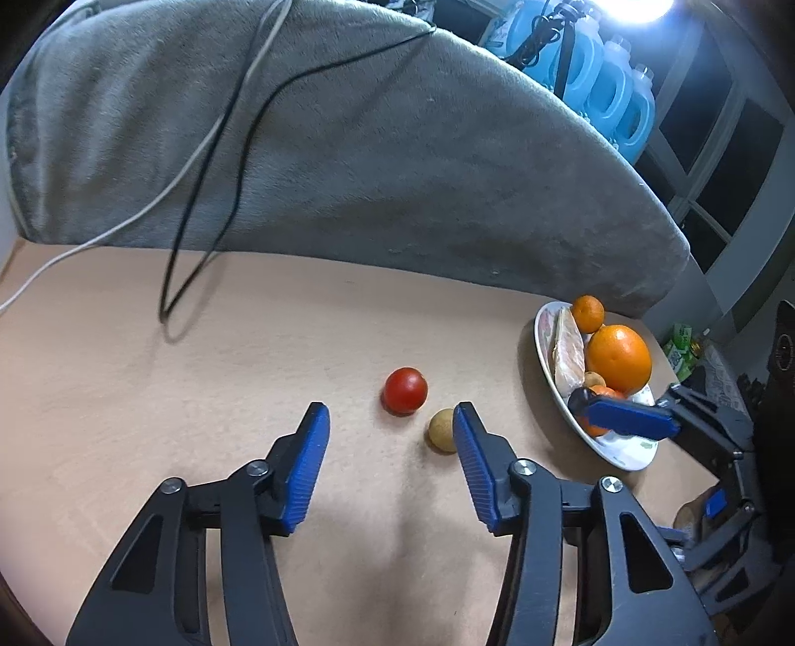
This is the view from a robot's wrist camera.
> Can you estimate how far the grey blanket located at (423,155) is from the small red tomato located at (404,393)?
Straight line: 0.149 m.
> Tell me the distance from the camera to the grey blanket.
About 0.176 m from the camera.
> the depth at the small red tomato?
Roughly 0.158 m.
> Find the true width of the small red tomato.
About 0.024 m, judging by the image.
